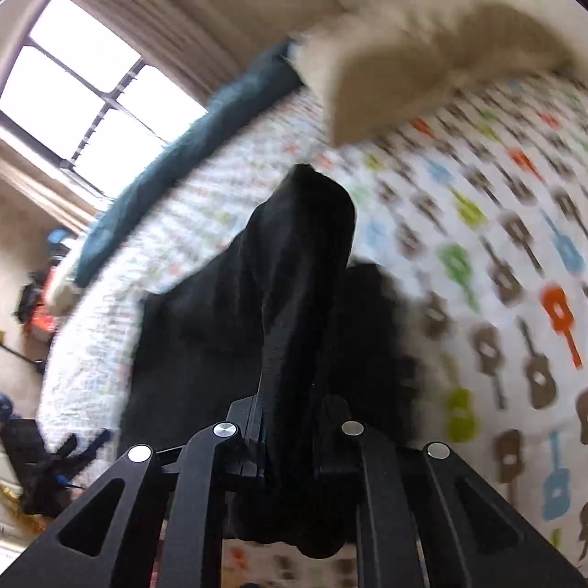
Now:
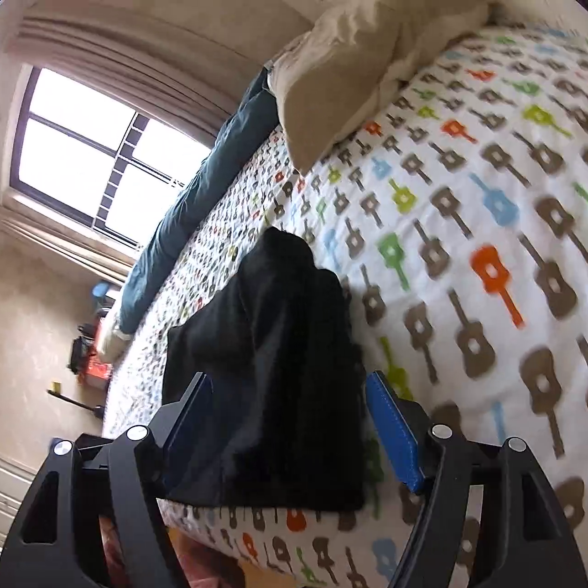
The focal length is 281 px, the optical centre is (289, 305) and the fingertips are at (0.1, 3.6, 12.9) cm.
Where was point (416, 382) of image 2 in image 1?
[481, 407]
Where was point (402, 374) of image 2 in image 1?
[467, 397]
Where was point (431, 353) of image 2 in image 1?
[500, 380]
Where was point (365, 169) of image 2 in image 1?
[417, 167]
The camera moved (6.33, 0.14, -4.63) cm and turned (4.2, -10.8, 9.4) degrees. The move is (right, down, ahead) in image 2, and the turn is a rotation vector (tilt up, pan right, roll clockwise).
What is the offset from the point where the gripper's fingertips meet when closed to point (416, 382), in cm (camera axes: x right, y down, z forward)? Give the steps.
In image 1: (481, 407)
Lens distortion: too large to triangulate
Estimated depth ≈ 13.7 cm
Right of the camera ≈ 6.8 cm
Down from the camera ≈ 4.2 cm
Offset = (right, down, depth) - fingertips = (6.8, 4.2, 13.7) - (0.1, 3.6, 12.9) = (6.7, 0.6, 0.8) cm
Is that point where the fingertips would close? no
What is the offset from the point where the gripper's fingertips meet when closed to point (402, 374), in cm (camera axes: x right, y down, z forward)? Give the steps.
In image 1: (467, 397)
Lens distortion: too large to triangulate
Estimated depth ≈ 14.6 cm
Right of the camera ≈ 6.4 cm
Down from the camera ≈ 3.9 cm
Offset = (right, down, depth) - fingertips = (6.4, 3.9, 14.6) - (0.1, 3.6, 12.9) = (6.3, 0.3, 1.7) cm
Is that point where the fingertips would close? no
